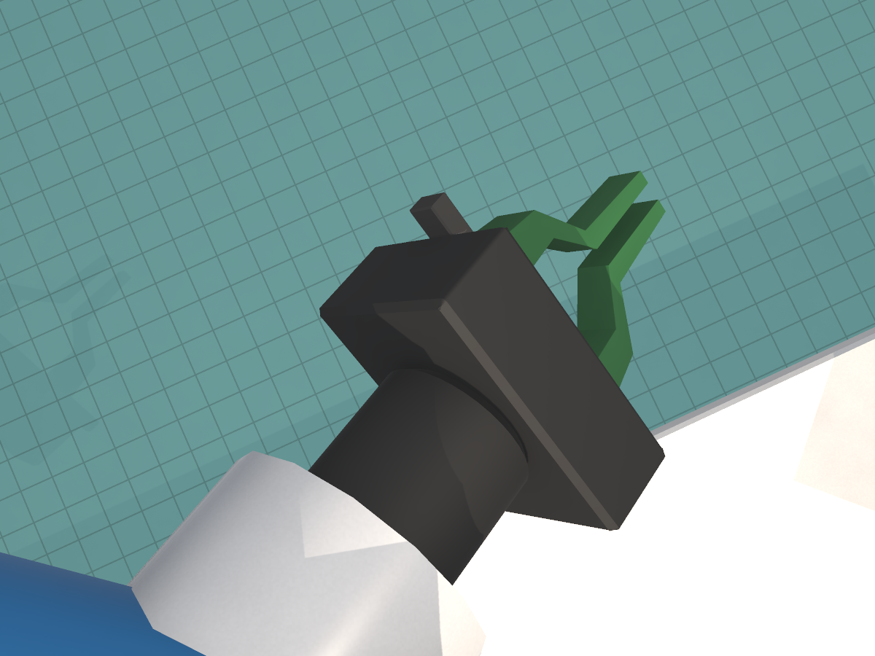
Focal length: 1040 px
> the camera and pixel (259, 17) less than 3000 millimetres apart? Reply YES or NO.
YES.
> is pixel (433, 90) further away than 700 millimetres from cam
Reply YES or NO.
YES.
> Distance of pixel (246, 192) from the lens? In mm, please.
1140 millimetres.
> How far from the camera would you say pixel (281, 552) is? In mm, please.
201 millimetres.
> At what distance from the camera does pixel (690, 196) appear? In mm, please.
1139 millimetres.
> Camera-to-pixel (244, 407) range? In mm, please.
1118 millimetres.
> Can you tell how far pixel (119, 116) is from the camera? In mm, please.
1148 millimetres.
